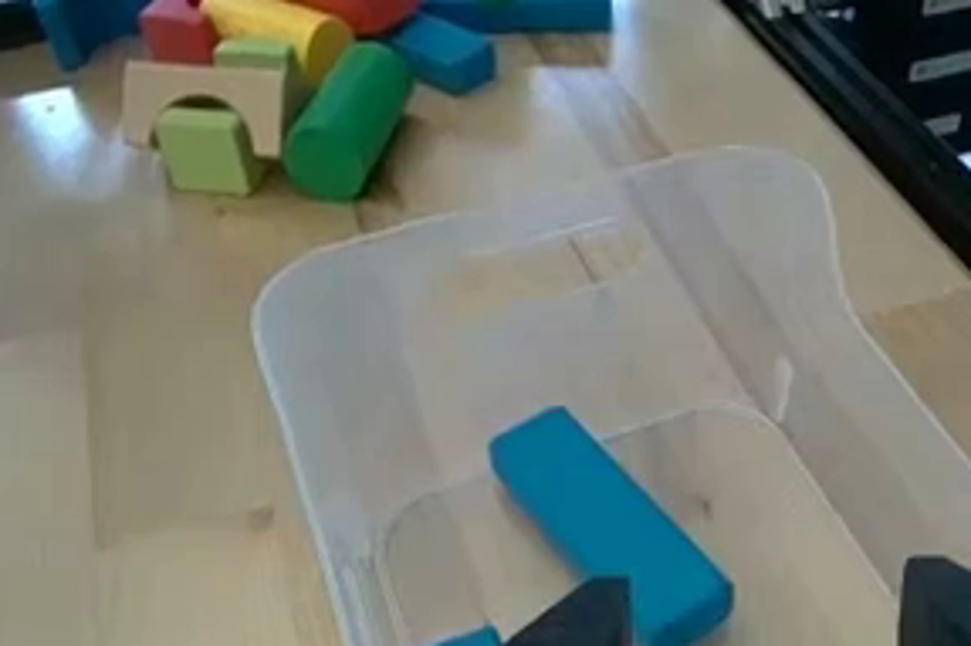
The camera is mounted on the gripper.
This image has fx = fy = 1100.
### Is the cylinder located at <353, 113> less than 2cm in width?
No

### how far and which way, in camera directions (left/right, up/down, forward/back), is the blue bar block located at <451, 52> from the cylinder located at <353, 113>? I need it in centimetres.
Right by 2.8cm, up by 3.8cm, forward by 4.8cm

